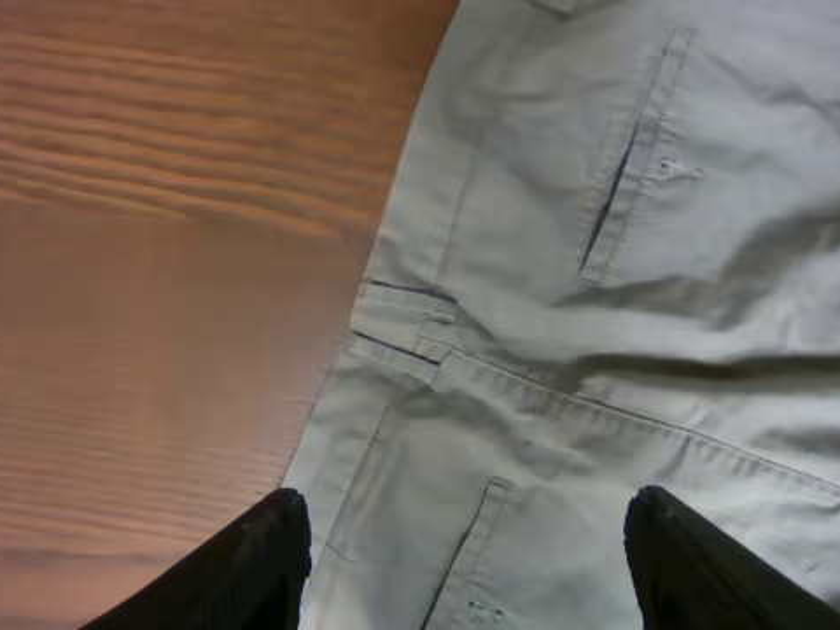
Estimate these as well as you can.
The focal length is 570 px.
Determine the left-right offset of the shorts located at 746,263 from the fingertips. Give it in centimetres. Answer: Roughly 15.1 centimetres to the right for the shorts located at 746,263.
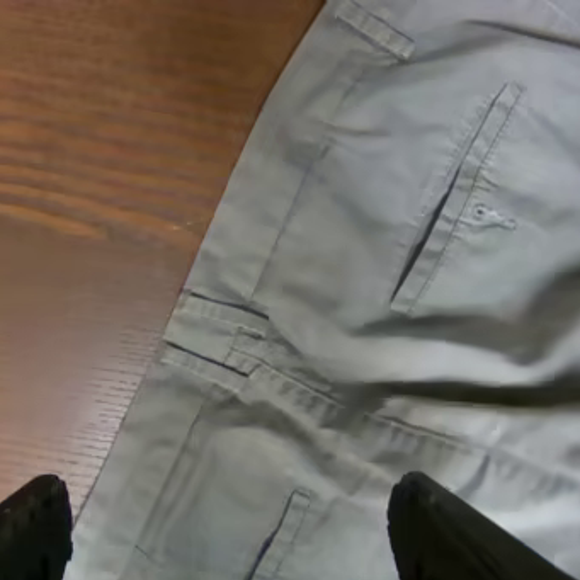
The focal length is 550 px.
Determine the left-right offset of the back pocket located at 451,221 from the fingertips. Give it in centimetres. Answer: Roughly 12.1 centimetres to the right for the back pocket located at 451,221.
